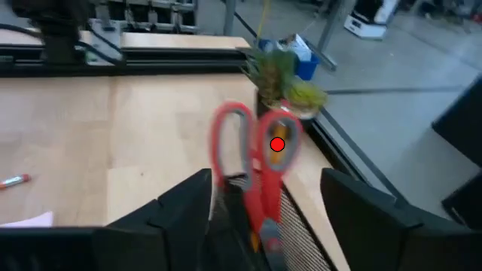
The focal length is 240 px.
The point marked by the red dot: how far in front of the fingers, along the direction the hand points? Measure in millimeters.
74 millimeters in the pointing direction.
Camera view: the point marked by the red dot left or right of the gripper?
It's right for the point marked by the red dot.
